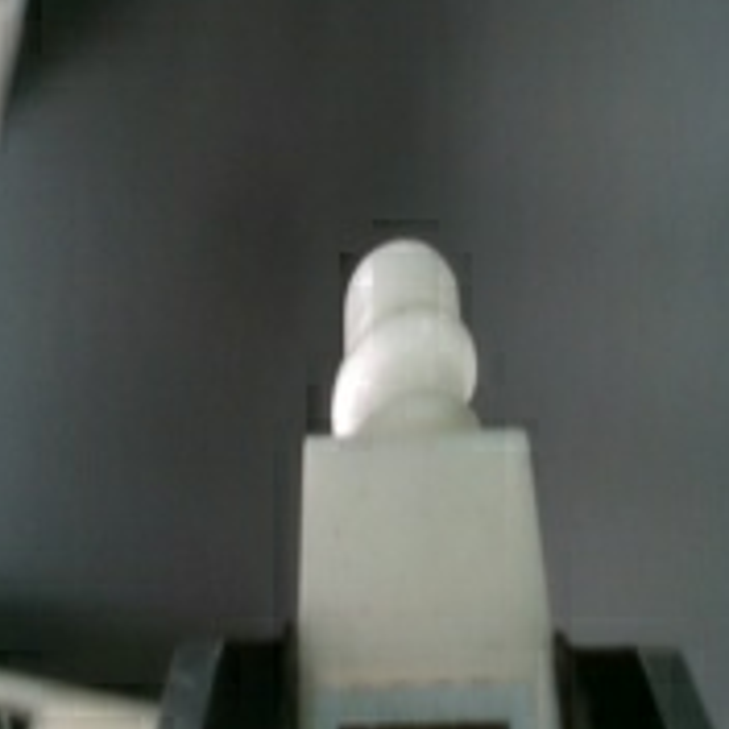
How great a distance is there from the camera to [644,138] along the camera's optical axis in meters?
0.16

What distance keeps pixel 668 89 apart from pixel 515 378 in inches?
2.13

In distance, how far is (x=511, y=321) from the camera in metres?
0.17

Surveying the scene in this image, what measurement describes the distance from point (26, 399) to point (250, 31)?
0.08m

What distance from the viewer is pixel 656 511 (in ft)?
0.60

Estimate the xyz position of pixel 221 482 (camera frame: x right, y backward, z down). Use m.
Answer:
(-0.038, -0.174, 0.018)

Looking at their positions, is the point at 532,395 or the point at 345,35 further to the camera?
the point at 532,395

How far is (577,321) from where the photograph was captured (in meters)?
0.17

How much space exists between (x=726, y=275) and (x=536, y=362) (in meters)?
0.05

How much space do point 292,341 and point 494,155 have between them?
2.23 inches

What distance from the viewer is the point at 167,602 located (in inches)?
7.17

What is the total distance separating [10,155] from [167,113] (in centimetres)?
3.6

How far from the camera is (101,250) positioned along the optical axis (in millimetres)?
158

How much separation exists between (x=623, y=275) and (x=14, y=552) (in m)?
0.16

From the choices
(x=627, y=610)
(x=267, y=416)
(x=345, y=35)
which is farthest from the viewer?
(x=627, y=610)

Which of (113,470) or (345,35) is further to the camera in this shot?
(113,470)

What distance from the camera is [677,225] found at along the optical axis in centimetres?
16.5

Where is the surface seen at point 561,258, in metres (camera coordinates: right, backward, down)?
(0.050, -0.165, -0.015)

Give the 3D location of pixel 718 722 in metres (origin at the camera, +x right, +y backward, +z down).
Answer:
(0.111, -0.204, 0.063)

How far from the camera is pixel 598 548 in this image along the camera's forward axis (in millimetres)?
186

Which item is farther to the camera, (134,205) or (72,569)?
(72,569)

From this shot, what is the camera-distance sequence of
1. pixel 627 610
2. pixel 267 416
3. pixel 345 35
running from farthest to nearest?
1. pixel 627 610
2. pixel 267 416
3. pixel 345 35

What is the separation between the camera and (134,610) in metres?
0.18
